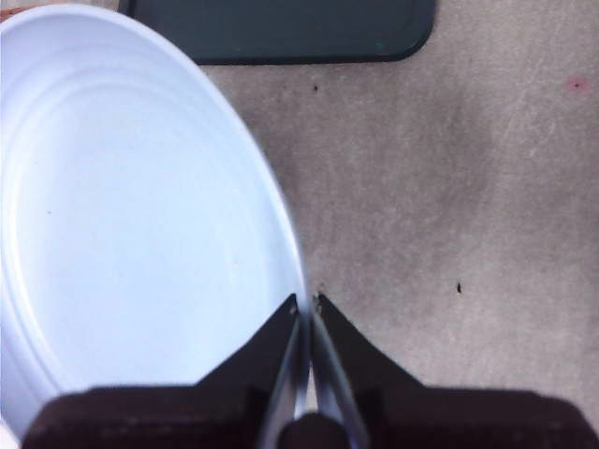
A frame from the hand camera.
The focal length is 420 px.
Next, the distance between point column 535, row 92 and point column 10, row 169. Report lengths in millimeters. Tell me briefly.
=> ~280 millimetres
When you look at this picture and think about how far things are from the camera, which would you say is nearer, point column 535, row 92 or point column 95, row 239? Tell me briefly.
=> Pretty sure it's point column 95, row 239.
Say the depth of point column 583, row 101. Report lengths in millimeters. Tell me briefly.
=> About 243 millimetres from the camera.
